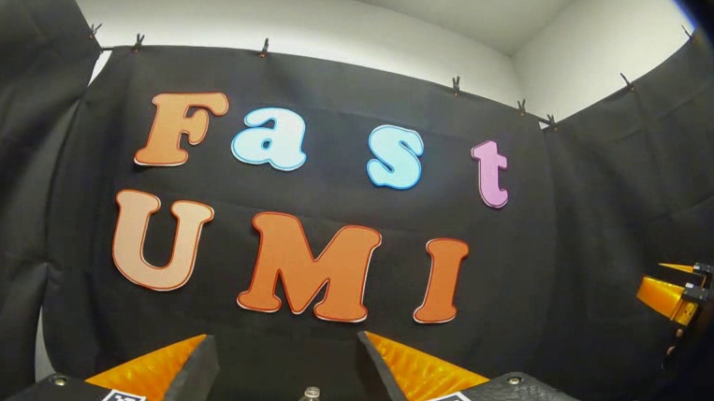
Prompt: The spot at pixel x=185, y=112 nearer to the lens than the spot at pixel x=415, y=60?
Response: Yes.

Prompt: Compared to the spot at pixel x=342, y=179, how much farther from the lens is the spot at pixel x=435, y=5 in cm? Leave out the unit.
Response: 69.2

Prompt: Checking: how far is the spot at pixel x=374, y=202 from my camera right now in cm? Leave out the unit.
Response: 75.1

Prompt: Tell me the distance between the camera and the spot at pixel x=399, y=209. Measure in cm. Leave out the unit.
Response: 76.2

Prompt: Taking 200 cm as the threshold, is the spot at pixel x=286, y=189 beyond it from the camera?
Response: No.

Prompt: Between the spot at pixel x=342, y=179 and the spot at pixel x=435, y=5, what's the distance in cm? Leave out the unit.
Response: 158.8

